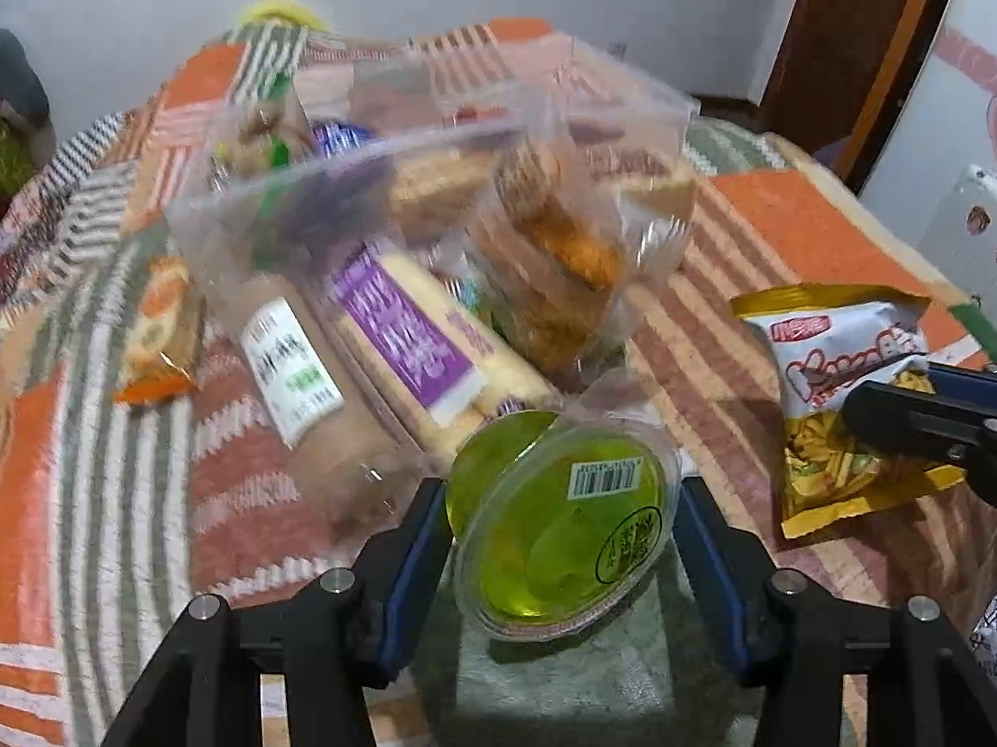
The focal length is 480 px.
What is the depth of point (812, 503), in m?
0.142
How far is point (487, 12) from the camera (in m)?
1.305
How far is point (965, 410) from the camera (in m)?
0.090
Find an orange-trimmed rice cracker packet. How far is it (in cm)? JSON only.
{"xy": [831, 338], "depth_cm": 13.6}
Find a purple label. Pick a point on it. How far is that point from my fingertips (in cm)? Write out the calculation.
Where the fingertips would meet: at (567, 492), depth ≈ 13.1 cm
Purple label: at (428, 363), depth ≈ 15.9 cm
Forward = object depth - fingertip depth = 15.9 - 13.1 = 2.8 cm
Right of the fingertips ≈ -4.7 cm
Down from the fingertips ≈ -3.6 cm
Total distance = sqrt(forward^2 + right^2 + down^2) = sqrt(2.8^2 + (-4.7)^2 + (-3.6)^2) = 6.5 cm
